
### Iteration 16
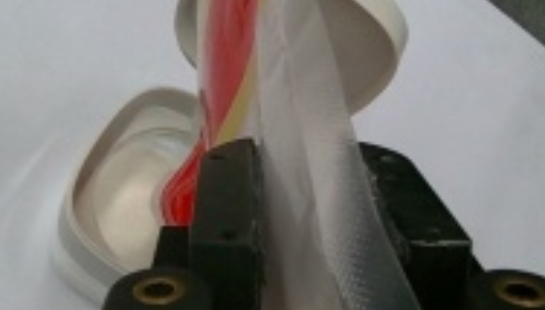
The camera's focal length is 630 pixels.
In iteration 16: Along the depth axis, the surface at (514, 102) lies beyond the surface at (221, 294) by 37 centimetres.

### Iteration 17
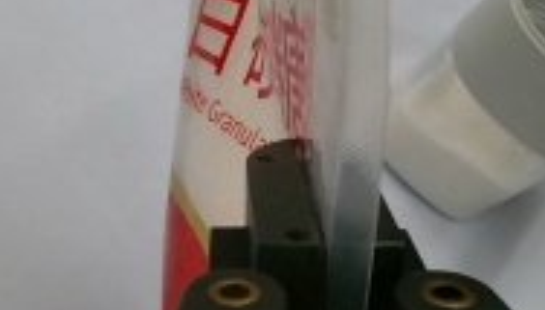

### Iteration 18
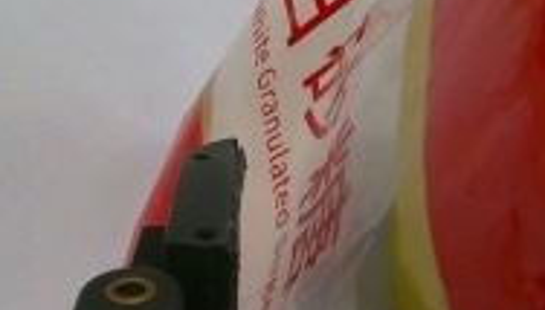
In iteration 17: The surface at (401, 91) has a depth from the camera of 30 centimetres.
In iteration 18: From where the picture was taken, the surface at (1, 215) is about 19 centimetres away.
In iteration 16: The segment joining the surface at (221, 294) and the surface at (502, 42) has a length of 43 centimetres.
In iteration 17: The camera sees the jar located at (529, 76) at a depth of 23 centimetres.
